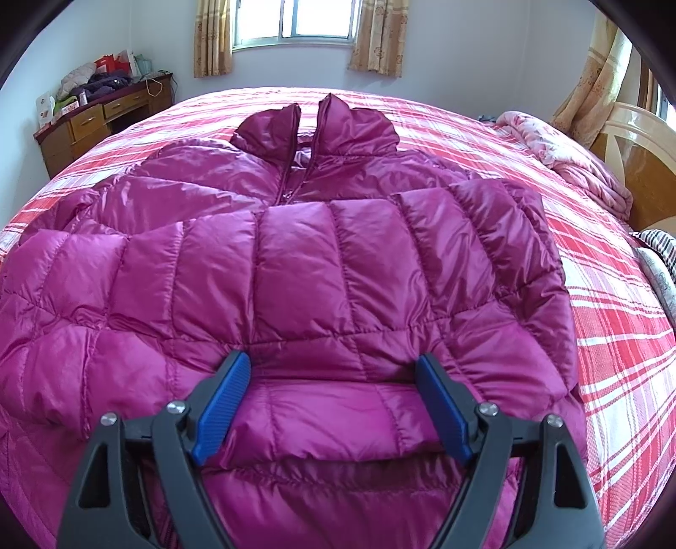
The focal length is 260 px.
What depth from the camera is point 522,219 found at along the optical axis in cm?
13.3

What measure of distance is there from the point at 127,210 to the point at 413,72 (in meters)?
2.06

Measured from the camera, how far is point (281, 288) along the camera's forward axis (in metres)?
0.12

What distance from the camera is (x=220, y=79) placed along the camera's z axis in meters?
1.45

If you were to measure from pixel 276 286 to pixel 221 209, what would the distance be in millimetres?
88

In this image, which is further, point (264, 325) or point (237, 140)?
point (237, 140)

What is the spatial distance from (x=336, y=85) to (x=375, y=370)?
82.28 inches

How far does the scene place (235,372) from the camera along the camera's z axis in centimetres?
9.1

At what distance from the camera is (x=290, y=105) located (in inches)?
7.99

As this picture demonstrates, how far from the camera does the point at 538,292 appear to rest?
4.44 inches

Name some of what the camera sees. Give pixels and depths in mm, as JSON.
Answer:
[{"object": "magenta quilted jacket", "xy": [295, 270], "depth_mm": 121}]

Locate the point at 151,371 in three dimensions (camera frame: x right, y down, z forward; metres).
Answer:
(-0.077, 0.036, 0.088)

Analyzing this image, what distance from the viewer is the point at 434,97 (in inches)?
56.27

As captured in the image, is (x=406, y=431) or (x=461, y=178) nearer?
(x=406, y=431)

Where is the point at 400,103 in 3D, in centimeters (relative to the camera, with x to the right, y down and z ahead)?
(25.9, -68.3, 75.0)

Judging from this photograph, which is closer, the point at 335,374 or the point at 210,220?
the point at 335,374

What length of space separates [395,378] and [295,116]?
0.23m

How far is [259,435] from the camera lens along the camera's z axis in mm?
81
